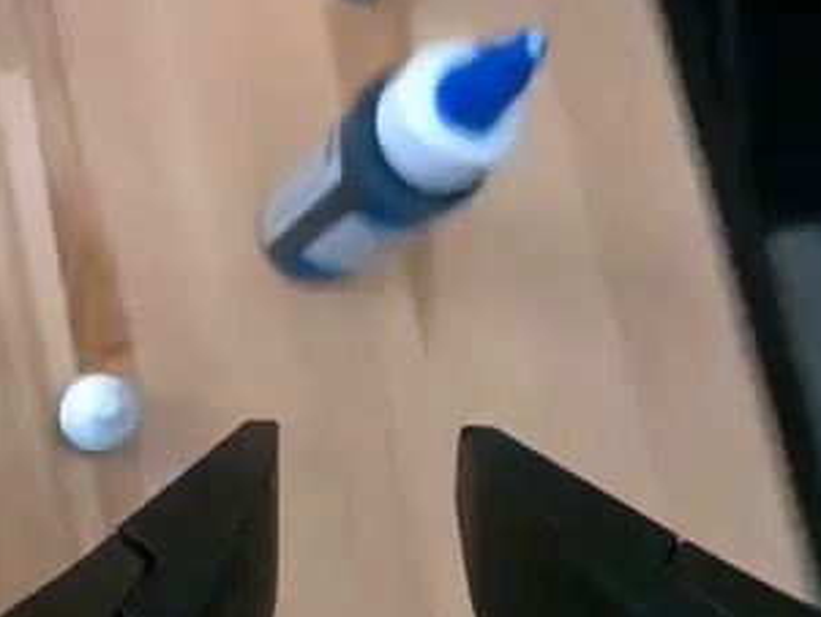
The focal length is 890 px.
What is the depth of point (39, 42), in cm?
25.3
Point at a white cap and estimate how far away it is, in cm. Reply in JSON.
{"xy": [99, 413], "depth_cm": 20.0}
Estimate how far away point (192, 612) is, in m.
0.062
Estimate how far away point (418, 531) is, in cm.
26.1
